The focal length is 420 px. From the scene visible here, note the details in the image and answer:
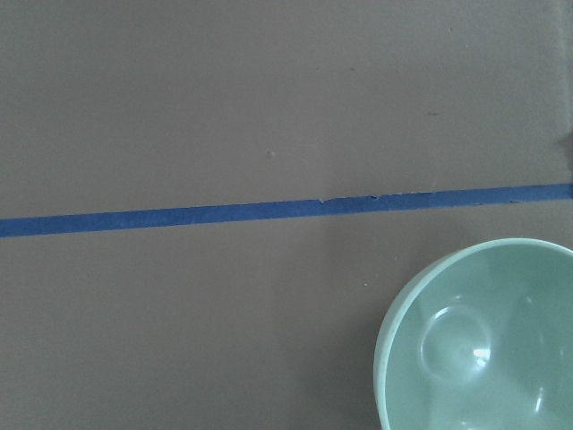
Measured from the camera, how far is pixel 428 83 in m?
0.256

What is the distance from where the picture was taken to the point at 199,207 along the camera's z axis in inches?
9.46

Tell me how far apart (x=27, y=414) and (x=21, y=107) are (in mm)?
170

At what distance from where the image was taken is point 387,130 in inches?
9.93

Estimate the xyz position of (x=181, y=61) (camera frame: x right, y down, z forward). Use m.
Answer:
(-0.062, -0.091, 0.243)

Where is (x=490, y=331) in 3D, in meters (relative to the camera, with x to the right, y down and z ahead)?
(0.116, 0.065, 0.238)

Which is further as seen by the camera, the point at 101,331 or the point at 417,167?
the point at 417,167

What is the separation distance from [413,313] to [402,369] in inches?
1.23

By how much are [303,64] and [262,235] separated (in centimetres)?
10.4

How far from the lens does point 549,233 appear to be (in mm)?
260

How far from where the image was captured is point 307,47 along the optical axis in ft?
0.820

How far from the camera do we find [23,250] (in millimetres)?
231

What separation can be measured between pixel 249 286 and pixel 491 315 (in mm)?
140

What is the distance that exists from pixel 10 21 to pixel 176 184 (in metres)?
0.132

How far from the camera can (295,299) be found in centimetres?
24.4

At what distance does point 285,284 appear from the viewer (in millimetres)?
243

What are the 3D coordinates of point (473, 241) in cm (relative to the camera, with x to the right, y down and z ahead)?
(11.4, 1.5, 25.5)

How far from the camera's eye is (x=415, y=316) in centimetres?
23.3

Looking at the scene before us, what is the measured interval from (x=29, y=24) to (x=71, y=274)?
144 mm
